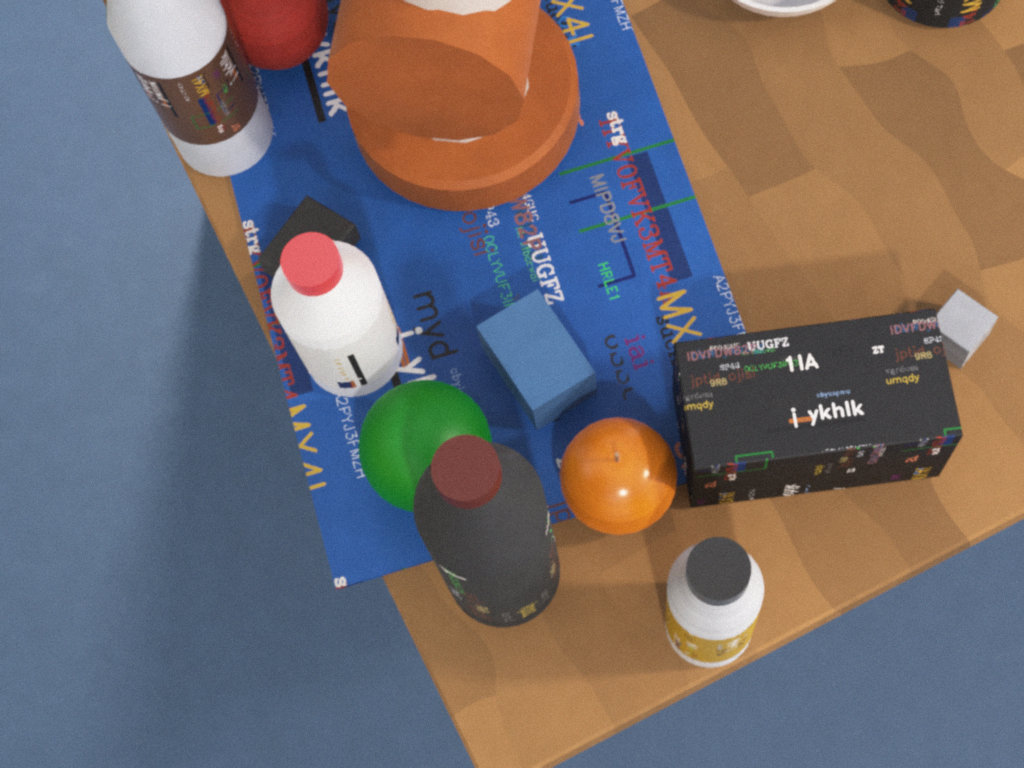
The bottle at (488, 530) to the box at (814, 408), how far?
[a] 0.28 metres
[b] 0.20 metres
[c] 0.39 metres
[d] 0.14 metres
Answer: b
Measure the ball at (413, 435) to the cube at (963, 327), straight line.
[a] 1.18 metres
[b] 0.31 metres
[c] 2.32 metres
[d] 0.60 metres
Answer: b
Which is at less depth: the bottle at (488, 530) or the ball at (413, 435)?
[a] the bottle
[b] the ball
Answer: a
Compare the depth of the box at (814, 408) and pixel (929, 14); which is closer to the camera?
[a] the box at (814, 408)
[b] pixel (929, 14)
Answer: a
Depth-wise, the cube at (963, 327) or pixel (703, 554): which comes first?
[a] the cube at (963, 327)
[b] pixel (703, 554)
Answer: b
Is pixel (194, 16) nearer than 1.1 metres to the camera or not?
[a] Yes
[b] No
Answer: a
